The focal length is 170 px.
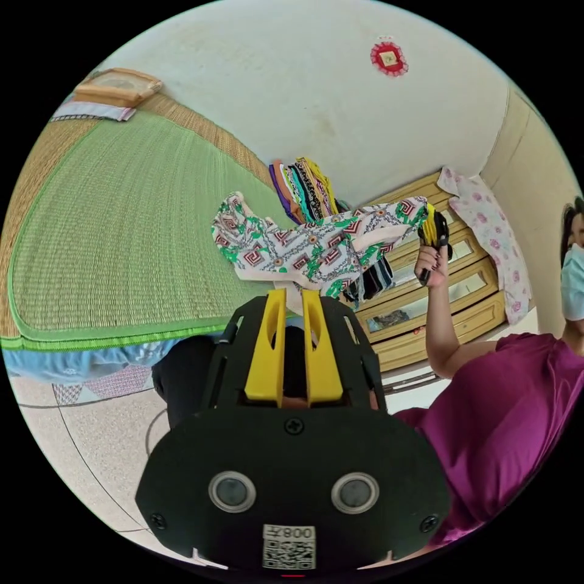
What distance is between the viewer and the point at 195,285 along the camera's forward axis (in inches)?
14.90

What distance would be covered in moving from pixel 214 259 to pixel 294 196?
2.950 ft

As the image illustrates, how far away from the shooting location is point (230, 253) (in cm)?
48.0

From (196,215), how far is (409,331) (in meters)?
2.375

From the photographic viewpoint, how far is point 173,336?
286 millimetres

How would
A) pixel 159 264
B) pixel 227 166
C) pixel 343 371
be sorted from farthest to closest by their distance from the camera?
pixel 227 166 → pixel 159 264 → pixel 343 371

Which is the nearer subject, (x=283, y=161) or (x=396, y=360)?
(x=283, y=161)

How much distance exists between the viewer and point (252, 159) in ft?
3.238

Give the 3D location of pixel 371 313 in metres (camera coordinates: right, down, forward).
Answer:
(1.031, 0.215, 2.138)

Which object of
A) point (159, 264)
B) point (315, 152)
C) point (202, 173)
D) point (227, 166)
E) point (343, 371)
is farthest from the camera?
point (315, 152)

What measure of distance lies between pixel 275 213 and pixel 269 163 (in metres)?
0.660

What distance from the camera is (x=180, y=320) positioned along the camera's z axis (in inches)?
12.48

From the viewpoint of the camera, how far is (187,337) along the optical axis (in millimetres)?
317

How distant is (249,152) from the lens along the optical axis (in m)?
0.974

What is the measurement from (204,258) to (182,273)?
89mm

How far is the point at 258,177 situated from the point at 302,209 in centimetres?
37.4

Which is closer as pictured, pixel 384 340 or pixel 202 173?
pixel 202 173

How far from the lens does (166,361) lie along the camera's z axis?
28.4cm

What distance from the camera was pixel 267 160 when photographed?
116.1 cm

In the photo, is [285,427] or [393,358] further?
[393,358]

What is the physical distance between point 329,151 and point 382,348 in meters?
2.273

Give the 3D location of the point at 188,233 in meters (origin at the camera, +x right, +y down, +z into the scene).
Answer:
(-0.291, -0.174, 0.399)

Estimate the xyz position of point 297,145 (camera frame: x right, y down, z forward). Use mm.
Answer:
(23, -1243, 1081)
